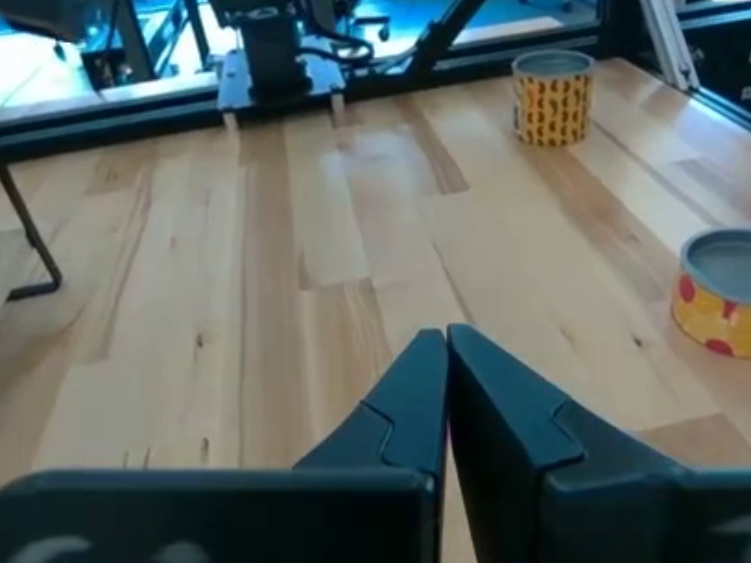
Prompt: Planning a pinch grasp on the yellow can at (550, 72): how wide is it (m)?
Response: 0.058 metres

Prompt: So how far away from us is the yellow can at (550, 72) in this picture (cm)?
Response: 48.0 centimetres

